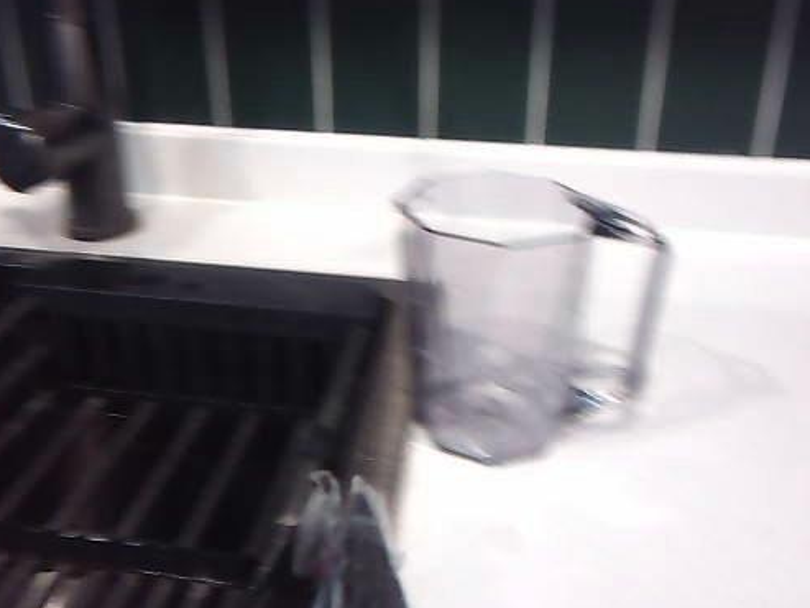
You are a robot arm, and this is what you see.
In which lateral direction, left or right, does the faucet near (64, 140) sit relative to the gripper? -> Left for the faucet near (64, 140).
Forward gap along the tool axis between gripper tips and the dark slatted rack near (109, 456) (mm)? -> 209 mm.
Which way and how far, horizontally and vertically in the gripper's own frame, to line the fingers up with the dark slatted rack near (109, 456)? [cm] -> Shift 15.7 cm left and 23.6 cm down.
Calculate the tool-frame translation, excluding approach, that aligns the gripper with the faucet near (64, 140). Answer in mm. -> Shift 206 mm left and 115 mm down.
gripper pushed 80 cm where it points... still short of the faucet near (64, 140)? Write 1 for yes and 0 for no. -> 0
